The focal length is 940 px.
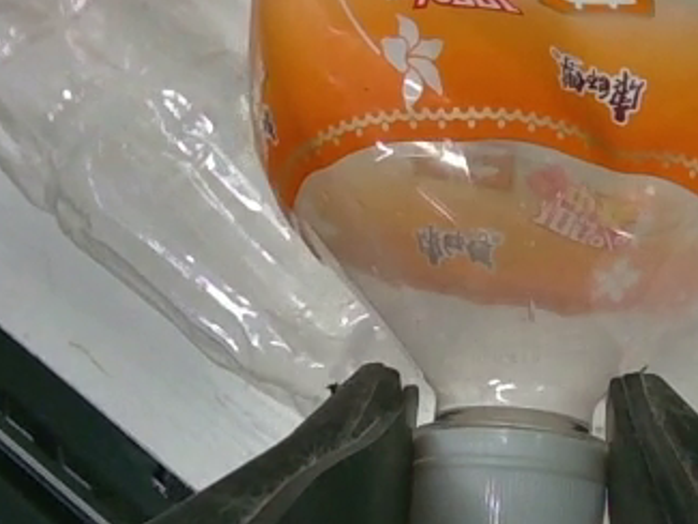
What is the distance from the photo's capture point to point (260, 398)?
0.905 ft

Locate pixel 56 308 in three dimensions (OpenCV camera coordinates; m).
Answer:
(-0.086, 0.014, 0.302)

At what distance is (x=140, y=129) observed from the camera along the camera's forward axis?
0.925 feet

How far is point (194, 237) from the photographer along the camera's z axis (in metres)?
0.287

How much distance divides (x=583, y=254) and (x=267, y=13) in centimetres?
5.9

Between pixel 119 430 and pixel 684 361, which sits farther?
pixel 119 430

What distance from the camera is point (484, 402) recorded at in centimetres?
13.5

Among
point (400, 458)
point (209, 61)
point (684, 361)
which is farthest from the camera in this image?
point (209, 61)

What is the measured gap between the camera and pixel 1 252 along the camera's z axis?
31.1 centimetres

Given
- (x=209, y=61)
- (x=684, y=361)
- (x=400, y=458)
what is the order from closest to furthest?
(x=400, y=458), (x=684, y=361), (x=209, y=61)

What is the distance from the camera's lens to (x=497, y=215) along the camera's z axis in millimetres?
131

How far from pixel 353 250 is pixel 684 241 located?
0.050m

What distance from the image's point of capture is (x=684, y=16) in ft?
0.432

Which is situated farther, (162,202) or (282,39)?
(162,202)

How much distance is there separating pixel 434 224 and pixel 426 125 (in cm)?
1.4

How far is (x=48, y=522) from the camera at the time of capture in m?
0.294

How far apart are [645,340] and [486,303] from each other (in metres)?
0.027

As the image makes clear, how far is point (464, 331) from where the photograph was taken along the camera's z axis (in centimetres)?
13.6

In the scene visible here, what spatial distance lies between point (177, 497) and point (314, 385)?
0.054 m

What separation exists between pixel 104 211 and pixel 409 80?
0.565 feet

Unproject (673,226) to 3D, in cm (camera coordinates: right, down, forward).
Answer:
(4.8, -0.5, 13.2)

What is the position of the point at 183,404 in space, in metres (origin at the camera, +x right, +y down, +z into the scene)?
(-0.046, 0.042, 0.284)

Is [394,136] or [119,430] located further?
[119,430]
